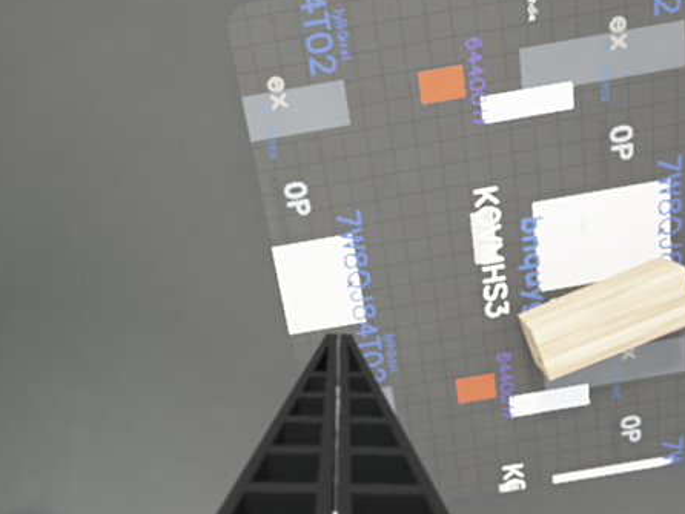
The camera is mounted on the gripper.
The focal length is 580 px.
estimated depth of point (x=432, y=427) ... 33.8 cm
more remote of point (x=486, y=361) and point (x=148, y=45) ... point (x=486, y=361)
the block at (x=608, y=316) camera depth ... 30.2 cm
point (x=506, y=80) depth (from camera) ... 28.9 cm
